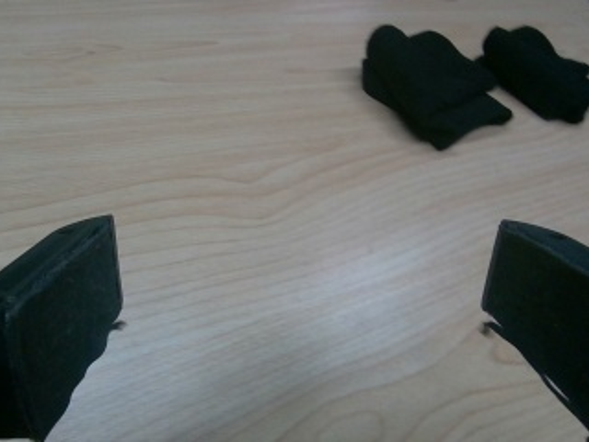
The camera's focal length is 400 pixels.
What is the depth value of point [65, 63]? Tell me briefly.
Point [65, 63] sits 10.0 inches from the camera.
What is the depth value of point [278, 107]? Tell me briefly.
Point [278, 107] sits 10.1 inches from the camera.
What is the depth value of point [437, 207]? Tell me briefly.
Point [437, 207] sits 8.3 inches from the camera.
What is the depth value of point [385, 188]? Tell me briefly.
Point [385, 188] sits 8.5 inches from the camera.
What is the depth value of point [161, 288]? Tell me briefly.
Point [161, 288] sits 5.9 inches from the camera.
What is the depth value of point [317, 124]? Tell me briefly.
Point [317, 124] sits 9.8 inches from the camera.
